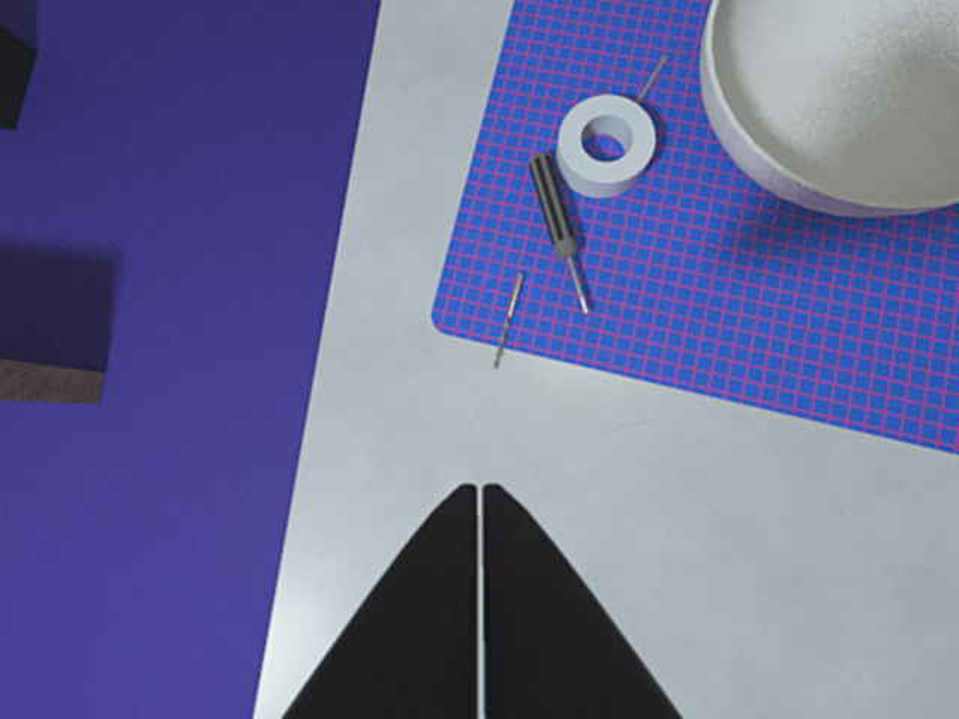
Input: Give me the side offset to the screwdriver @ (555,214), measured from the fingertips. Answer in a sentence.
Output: Compared with the fingertips, the screwdriver @ (555,214) sits off to the side by 47 millimeters right.
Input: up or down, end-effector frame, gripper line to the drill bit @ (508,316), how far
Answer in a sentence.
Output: From the hand camera's perspective, the drill bit @ (508,316) is offset from the gripper centerline by 22 millimeters up.
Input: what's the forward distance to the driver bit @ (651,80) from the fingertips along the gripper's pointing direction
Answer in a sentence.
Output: Along the gripper's pointing direction, the driver bit @ (651,80) lies ahead of the fingertips by 245 millimeters.
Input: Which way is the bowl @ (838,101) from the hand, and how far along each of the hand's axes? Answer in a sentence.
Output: For the tool tip to get to the bowl, move it 229 millimeters right, 156 millimeters up and 228 millimeters forward.
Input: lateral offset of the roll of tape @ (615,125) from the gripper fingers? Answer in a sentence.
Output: The lateral shift required before the jaws line up with the roll of tape is 87 millimeters right.
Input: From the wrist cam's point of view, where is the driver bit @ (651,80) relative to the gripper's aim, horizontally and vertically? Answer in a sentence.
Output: Pointing the fingers straight at the driver bit @ (651,80) calls for a shift of 114 millimeters right and 175 millimeters up.
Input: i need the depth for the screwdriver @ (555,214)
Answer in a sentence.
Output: Looking through the camera, the screwdriver @ (555,214) is about 280 millimeters away.
